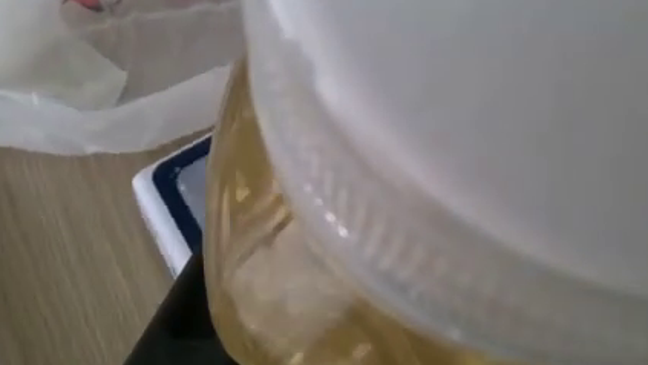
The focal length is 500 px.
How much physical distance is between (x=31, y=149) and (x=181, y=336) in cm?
36.3

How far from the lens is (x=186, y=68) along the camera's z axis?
0.43m

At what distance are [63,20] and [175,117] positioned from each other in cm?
16.7

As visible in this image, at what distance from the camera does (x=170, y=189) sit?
311 mm

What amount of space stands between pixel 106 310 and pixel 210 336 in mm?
272

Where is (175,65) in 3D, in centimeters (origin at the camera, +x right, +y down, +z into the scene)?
(-12.4, -9.8, 43.4)

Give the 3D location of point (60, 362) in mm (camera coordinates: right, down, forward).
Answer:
(-157, 108, 300)

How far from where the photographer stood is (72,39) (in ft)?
1.49

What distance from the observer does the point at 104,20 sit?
474mm

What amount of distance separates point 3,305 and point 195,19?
0.935 ft

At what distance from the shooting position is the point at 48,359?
0.984 ft

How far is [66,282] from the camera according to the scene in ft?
1.08

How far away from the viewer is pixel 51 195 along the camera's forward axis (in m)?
0.36

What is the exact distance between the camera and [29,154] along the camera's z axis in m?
0.38

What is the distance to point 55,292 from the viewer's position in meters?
0.33

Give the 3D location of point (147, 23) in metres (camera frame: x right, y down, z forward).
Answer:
(-0.160, -0.144, 0.472)
